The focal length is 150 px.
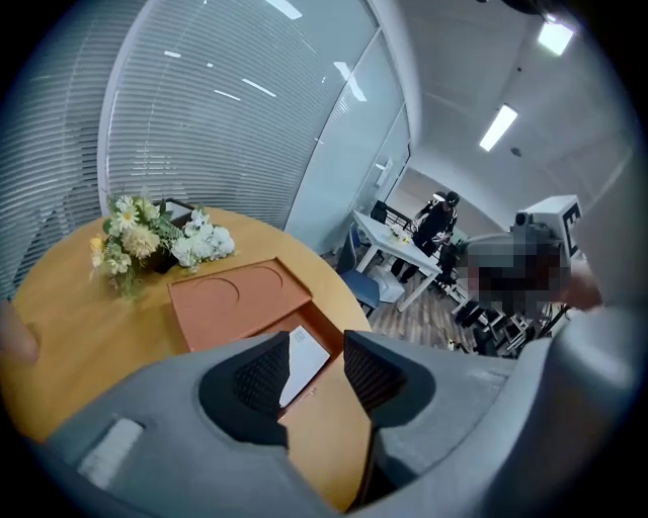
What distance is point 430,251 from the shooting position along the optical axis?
6.521ft

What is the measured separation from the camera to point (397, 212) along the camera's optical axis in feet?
12.188

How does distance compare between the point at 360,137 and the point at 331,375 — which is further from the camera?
the point at 360,137

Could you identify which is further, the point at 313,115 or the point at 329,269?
the point at 313,115

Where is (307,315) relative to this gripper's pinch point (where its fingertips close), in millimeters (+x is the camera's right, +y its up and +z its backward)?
(-41, -76, -221)

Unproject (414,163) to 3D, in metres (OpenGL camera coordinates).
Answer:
(2.330, 2.386, -3.151)

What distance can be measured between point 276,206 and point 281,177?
218 mm

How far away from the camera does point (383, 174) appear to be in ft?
7.624

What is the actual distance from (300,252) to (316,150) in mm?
835

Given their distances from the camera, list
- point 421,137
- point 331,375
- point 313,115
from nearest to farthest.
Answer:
point 331,375 < point 313,115 < point 421,137

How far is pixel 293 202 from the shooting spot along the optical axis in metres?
1.158

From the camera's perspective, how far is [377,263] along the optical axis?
2.896 metres

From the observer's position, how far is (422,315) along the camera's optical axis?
6.705 feet

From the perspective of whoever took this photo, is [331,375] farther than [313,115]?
No

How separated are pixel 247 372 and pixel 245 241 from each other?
52.2cm

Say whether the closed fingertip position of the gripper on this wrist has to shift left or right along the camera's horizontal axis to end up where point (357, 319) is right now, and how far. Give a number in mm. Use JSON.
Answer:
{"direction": "right", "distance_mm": 97}

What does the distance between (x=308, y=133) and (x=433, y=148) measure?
12.698 ft

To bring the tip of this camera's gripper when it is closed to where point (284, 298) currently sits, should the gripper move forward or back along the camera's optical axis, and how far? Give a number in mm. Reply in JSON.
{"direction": "forward", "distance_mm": 184}

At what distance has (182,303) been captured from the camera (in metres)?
0.188

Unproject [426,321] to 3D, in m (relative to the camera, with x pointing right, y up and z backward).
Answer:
(1.577, -0.960, -1.948)

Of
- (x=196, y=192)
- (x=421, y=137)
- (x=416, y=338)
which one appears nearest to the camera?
(x=196, y=192)

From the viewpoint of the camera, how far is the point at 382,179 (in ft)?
8.004

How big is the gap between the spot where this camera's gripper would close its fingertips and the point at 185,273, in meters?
0.383

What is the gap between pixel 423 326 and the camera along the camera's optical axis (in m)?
1.805

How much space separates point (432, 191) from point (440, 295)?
262.0 cm

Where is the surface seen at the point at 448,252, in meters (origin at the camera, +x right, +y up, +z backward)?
(2.934, 0.125, -2.979)

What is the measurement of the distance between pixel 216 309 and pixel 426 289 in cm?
375.5
